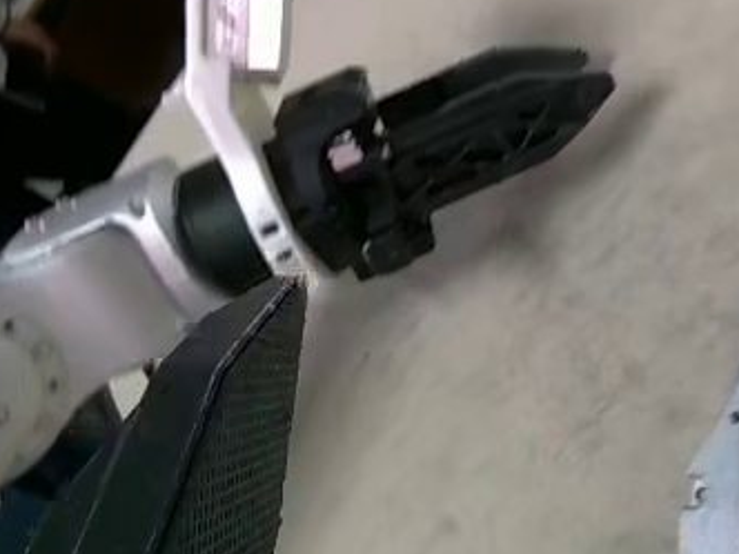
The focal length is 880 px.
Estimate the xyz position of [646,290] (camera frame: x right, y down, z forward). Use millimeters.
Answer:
(78, 4, 241)

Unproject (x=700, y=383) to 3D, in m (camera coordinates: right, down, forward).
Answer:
(0.083, 0.027, 0.215)

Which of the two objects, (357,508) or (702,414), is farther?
(357,508)

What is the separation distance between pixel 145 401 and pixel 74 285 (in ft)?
0.678

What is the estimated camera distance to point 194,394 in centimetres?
8.1

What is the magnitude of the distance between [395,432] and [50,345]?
111 mm

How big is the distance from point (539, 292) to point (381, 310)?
0.082 metres

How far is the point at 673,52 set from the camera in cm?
27.3

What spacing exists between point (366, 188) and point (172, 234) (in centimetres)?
6.0

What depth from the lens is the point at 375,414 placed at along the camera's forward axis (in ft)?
1.028

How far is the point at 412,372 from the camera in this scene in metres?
0.308

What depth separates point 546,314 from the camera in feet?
0.880

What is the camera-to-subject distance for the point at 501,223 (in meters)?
0.305

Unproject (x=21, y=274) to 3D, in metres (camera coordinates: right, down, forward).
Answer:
(-0.103, -0.001, 0.278)

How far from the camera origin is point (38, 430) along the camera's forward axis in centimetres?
28.4

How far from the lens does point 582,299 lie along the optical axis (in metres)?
0.259

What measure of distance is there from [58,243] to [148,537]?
0.740ft

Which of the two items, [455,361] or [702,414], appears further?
[455,361]

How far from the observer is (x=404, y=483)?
28.6 cm

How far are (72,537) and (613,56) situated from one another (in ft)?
0.879
